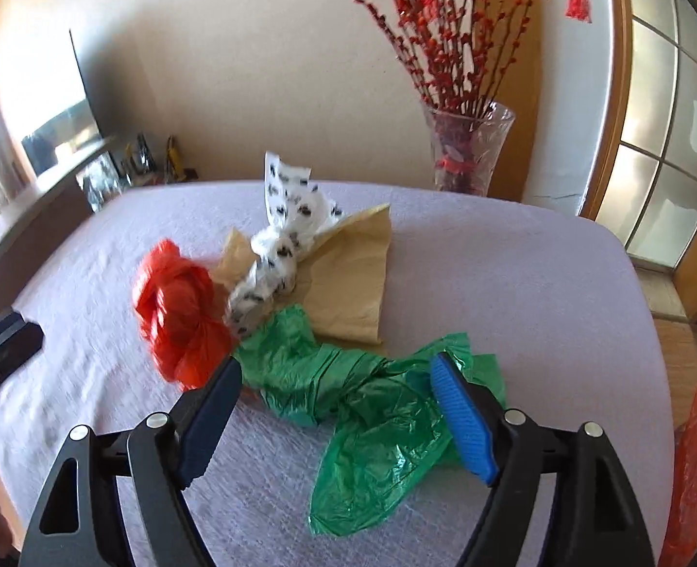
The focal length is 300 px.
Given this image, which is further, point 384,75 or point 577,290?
point 384,75

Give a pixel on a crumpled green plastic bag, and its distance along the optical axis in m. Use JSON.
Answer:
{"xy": [366, 401], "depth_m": 0.116}

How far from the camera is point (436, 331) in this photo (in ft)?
0.526

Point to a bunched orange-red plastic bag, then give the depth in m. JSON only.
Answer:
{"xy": [177, 314], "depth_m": 0.124}

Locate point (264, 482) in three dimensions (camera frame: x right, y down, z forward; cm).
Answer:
(-3.8, 9.2, 11.2)

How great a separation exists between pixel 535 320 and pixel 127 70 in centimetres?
132.6

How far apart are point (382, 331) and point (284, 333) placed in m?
0.055

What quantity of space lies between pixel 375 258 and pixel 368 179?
71.0 cm

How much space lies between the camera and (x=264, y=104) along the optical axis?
0.728 meters

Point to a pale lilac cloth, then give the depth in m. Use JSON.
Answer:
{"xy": [507, 275], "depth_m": 0.181}

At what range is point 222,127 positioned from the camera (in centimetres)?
81.4

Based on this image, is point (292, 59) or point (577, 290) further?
point (292, 59)

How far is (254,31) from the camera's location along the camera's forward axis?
55.3 cm

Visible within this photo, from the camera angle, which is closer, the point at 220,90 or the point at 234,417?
the point at 234,417

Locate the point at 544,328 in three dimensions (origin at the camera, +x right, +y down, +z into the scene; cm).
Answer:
(11.7, 2.7, 15.0)

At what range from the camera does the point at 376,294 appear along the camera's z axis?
170 mm

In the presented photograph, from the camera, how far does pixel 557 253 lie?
18.9 cm

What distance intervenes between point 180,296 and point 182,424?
0.077m

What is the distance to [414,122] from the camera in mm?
673

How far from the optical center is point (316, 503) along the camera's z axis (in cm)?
9.5
